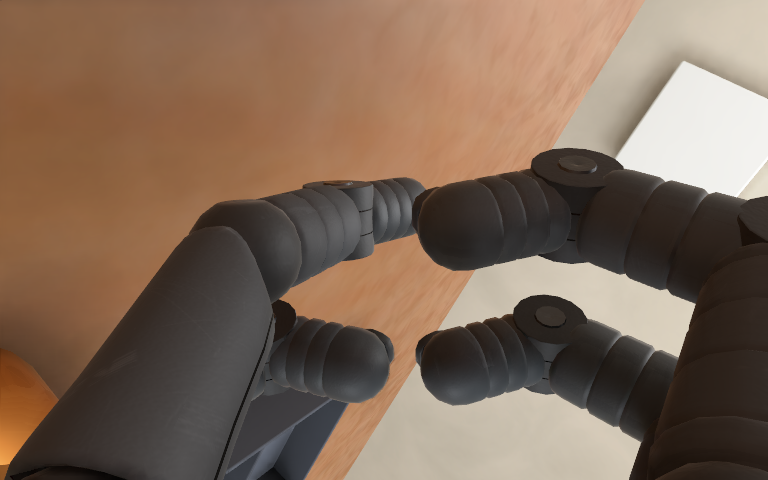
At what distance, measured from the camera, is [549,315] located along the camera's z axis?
11.2cm

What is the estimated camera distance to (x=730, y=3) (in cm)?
152.6

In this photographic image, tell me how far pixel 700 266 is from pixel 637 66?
187.1 centimetres

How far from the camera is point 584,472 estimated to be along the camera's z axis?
1.959 metres

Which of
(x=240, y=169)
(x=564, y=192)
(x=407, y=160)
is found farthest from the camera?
(x=407, y=160)

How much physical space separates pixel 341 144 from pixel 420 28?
0.213ft

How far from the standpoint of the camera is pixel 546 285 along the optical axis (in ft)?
6.322

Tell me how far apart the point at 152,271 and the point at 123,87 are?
0.076 m

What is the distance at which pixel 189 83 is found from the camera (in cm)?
15.3

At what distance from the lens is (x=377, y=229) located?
117 mm

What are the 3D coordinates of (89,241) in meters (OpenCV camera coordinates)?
(-0.092, 0.000, 0.159)

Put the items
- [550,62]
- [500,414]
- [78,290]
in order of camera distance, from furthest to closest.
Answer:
[500,414] > [550,62] > [78,290]

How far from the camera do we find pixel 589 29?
453mm

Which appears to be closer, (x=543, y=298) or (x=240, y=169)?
(x=543, y=298)

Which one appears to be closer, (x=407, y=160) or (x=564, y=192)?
(x=564, y=192)

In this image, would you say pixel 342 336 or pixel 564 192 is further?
pixel 342 336

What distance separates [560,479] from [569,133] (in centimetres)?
134.6

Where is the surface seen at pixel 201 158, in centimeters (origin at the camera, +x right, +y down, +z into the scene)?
(-6.3, -2.8, 17.5)

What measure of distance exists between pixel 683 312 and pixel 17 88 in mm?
1952

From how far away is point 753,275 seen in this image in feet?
0.209

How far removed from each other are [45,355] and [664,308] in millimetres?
1908

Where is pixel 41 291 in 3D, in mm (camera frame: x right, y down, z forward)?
(-105, 16, 155)

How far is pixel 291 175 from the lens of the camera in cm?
22.3
